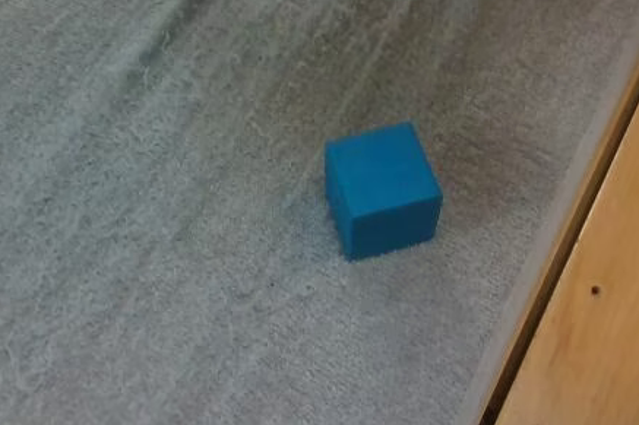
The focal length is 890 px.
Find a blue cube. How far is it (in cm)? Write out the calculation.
Pixel: (382, 189)
Edge pixels: (366, 133), (399, 247)
Apparent span = sqrt((399 - 366)^2 + (247 - 133)^2) = 119 px
True span ≈ 5.2 cm
Distance from the camera = focal length * true span / apparent span = 890 * 5.2 / 119 = 38.9 cm
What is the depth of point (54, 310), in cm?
39.6
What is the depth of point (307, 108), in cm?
44.0
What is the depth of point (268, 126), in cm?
43.7
